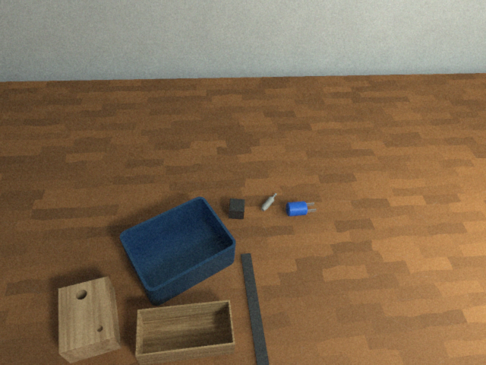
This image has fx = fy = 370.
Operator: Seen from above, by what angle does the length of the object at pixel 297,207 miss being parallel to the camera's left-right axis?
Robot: about 9 deg
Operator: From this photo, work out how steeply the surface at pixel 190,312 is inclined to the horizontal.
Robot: about 89 deg
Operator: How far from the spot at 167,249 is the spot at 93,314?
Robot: about 13.8cm
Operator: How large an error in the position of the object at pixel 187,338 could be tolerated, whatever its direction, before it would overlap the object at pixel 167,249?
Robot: about 1.8cm
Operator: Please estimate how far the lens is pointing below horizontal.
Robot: about 50 deg
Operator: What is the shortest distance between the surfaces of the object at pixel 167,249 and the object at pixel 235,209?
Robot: about 3.0cm
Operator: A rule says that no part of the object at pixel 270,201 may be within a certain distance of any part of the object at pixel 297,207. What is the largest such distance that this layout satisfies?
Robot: about 2.3cm
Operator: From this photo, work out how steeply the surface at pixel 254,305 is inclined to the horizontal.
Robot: about 0 deg
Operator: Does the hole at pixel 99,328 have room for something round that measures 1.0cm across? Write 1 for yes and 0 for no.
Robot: 0
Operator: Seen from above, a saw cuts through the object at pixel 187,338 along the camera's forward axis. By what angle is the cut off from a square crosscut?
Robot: about 8 deg
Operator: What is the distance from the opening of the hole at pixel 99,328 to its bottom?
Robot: about 0.5cm
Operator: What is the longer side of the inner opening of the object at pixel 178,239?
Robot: about 12.5cm
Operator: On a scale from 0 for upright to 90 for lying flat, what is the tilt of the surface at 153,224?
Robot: about 1 deg
